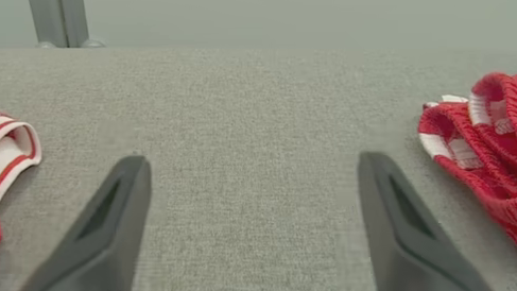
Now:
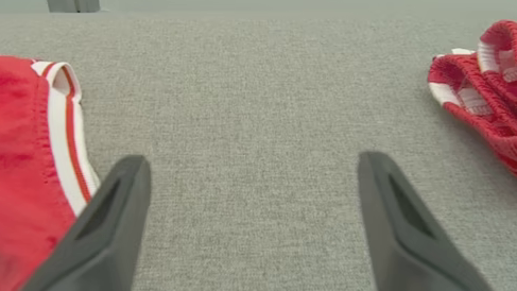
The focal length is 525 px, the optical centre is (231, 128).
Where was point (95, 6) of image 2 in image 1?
[83, 38]
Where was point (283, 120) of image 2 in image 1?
[270, 171]
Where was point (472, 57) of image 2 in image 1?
[464, 108]
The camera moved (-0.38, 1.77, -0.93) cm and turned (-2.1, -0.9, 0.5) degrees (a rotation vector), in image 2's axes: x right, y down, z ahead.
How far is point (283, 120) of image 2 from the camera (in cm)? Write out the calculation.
Match in image 1: (270, 171)
Lens distortion: small
Corrected for the turn = (270, 171) rotated by (2.1, 0.9, -0.5) degrees = (278, 151)
Disparity in y = 151 − 120 = 31 px
Pixels from centre = 151 − 128 = 23 px
Depth = (focal length × move down − pixels from centre × move ahead) / disparity = (525 × 1.77 − 23 × (-0.93)) / 31 = (929.25 − (-21.39)) / 31 = 950.64 / 31 = 30.7 cm
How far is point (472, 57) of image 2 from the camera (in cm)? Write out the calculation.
Match in image 1: (464, 108)
Lens distortion: small
Corrected for the turn = (464, 108) rotated by (2.1, 0.9, -0.5) degrees = (474, 86)
Disparity in y = 86 − 57 = 29 px
Pixels from centre = 86 − 128 = -42 px
Depth = (focal length × move down − pixels from centre × move ahead) / disparity = (525 × 1.77 − (-42) × (-0.93)) / 29 = (929.25 − 39.06) / 29 = 890.19 / 29 = 30.7 cm
